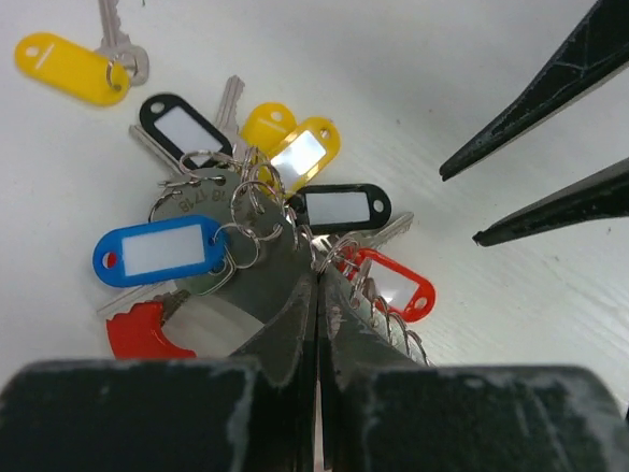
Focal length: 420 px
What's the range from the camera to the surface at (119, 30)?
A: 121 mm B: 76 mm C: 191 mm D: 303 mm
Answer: C
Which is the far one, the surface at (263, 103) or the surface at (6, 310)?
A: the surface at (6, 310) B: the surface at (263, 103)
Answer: B
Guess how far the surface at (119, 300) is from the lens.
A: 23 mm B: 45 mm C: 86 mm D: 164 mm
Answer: D
